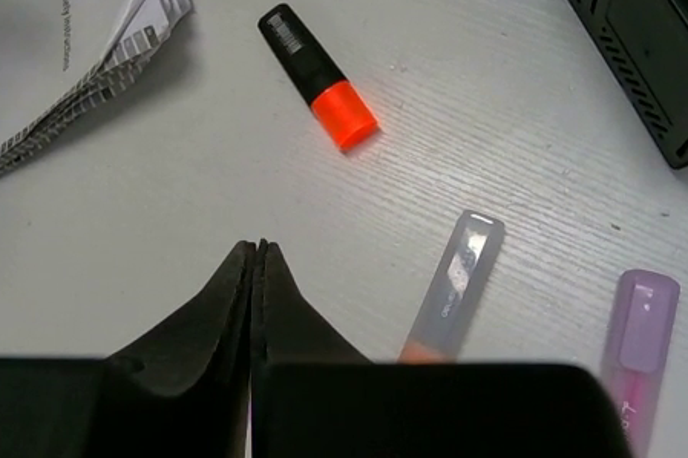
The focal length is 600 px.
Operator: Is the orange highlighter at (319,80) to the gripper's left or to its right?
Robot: The answer is right.
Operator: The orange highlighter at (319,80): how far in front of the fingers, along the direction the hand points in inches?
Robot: 7.4 inches more.
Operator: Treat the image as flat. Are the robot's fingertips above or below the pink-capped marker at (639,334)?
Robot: The robot's fingertips appear above the pink-capped marker at (639,334) in the image.
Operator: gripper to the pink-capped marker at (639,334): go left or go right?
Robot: Right, no doubt.
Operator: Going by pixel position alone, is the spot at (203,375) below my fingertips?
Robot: Yes.
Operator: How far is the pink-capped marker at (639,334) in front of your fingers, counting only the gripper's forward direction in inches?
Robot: Roughly 1.4 inches.
